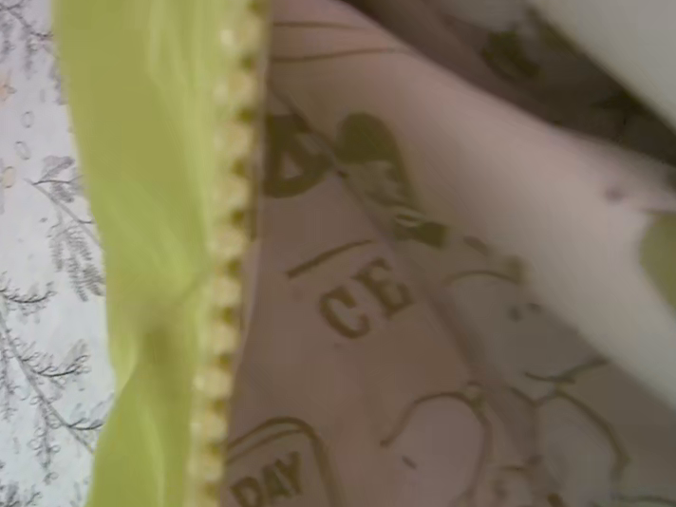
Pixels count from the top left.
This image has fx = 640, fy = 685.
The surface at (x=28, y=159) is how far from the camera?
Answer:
8.9in
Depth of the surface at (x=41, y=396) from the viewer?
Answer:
8.0in
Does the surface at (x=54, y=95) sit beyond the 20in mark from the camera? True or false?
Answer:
false
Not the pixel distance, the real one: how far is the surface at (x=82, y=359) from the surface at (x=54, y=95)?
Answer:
3.7in
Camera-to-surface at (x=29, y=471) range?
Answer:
8.0in
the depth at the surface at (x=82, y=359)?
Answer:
7.7in
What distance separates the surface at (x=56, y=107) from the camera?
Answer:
8.7in
